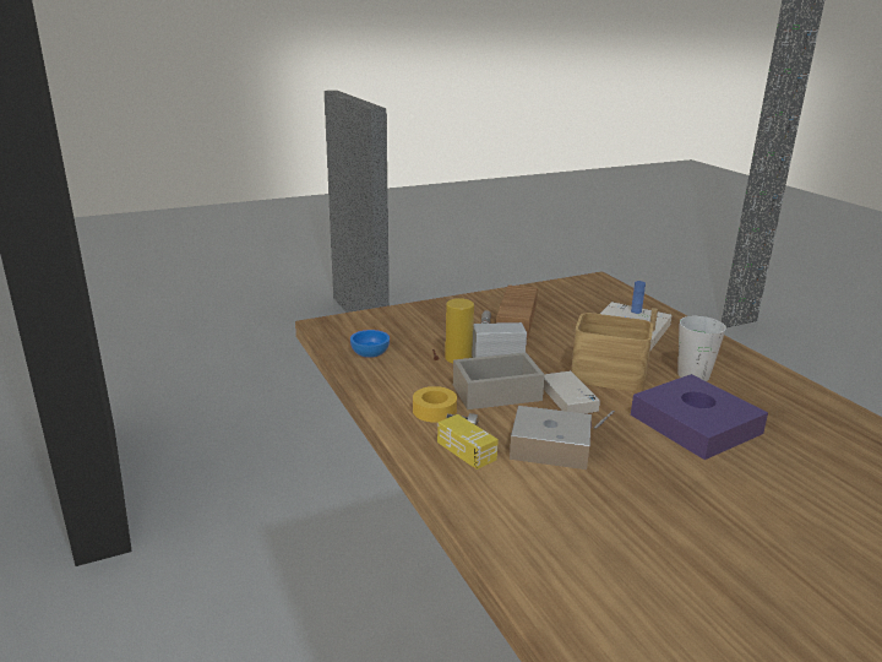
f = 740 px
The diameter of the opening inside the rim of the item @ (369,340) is 48 millimetres.
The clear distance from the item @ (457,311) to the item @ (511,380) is 54 millimetres.
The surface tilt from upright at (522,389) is 0 degrees.
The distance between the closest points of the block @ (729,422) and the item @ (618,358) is 36 millimetres.
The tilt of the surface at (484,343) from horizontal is 90 degrees.
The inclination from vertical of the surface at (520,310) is 90 degrees.
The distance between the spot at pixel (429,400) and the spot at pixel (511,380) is 104 millimetres.
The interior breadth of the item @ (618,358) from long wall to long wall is 64 millimetres.
